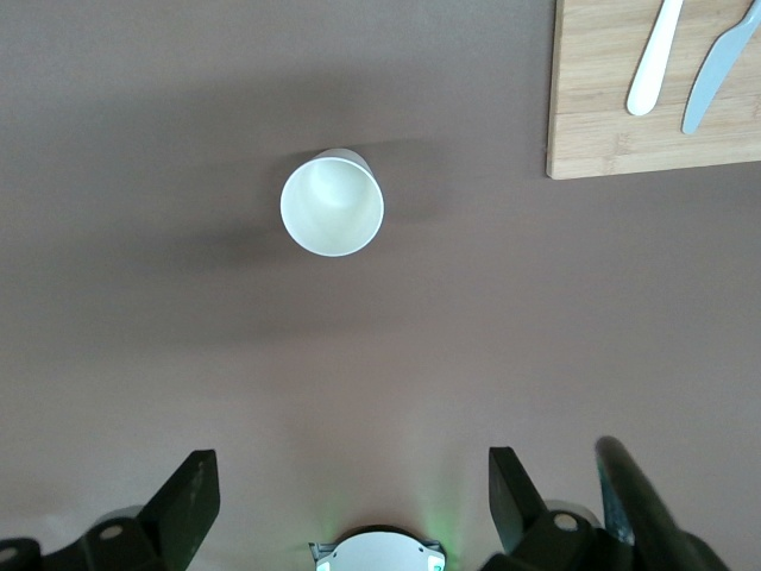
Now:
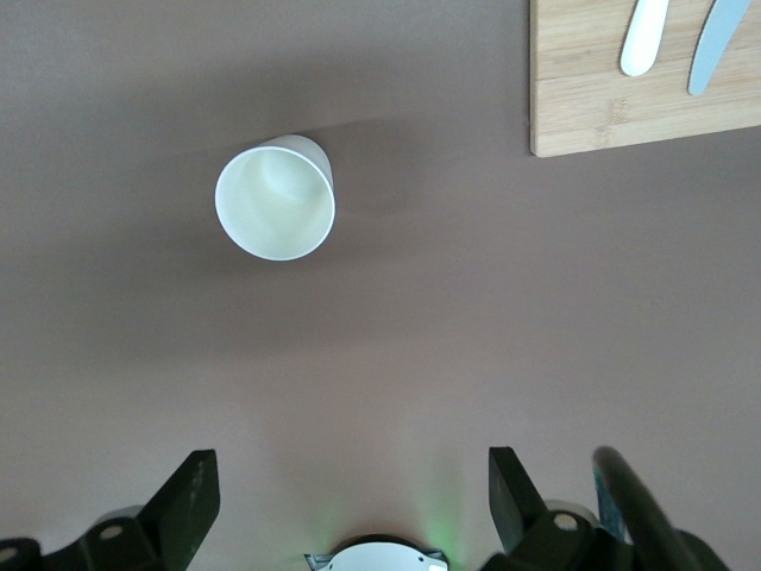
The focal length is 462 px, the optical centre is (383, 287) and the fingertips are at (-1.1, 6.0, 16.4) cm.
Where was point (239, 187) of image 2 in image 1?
[296, 192]
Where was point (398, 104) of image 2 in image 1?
[435, 126]
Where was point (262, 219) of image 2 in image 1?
[312, 220]
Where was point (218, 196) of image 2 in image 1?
[283, 200]
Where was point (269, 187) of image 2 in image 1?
[314, 193]
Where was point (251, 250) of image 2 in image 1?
[307, 247]
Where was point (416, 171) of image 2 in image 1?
[446, 186]
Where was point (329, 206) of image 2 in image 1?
[376, 212]
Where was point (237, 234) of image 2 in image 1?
[295, 233]
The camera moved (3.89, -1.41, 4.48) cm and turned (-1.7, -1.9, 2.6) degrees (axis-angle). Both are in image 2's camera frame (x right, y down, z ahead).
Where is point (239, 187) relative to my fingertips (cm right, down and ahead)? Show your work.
Match in image 1: (296, 192)
Lens distortion: small
Without the rotation = (296, 192) rotated by (1.7, 1.9, -2.6) degrees = (307, 182)
Shift in x = 307 - 239 = 68 px
Pixels from centre = 307 - 383 = -76 px
Depth = (focal length * move right - pixels from centre * move ahead) / shift = (462 * 3.89 - (-76) * 4.48) / 68 = (1797.18 - (-340.48)) / 68 = 2137.66 / 68 = 31.4 cm
Right of the camera = (x - centre x) * depth / focal length = (239 - 383) * 31.4 / 462 = -9.8 cm
Down from the camera = (y - centre y) * depth / focal length = (187 - 287) * 31.4 / 462 = -6.8 cm
From the fingertips = (right, down, depth) - fingertips = (-9.8, -6.8, 31.4) - (-1.1, 6.0, 16.4) = (-8.7, -12.8, 15.0) cm
If I closed now, would that point be between the fingertips? no
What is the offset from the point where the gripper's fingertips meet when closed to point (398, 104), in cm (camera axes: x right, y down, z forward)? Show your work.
Match in image 1: (435, 126)
Lens distortion: small
Without the rotation = (435, 126) rotated by (1.7, 1.9, -2.6) degrees = (443, 107)
Shift in x = 443 - 398 = 45 px
Pixels from centre = 443 - 383 = 60 px
Depth = (focal length * move right - pixels from centre * move ahead) / shift = (462 * 3.89 - 60 * 4.48) / 45 = (1797.18 - 268.8) / 45 = 1528.38 / 45 = 34.0 cm
Right of the camera: about 1.2 cm
Down from the camera: about -13.6 cm
From the fingertips = (right, down, depth) - fingertips = (1.2, -13.6, 34.0) - (-1.1, 6.0, 16.4) = (2.3, -19.6, 17.6) cm
If I closed now, would that point be between the fingertips? no
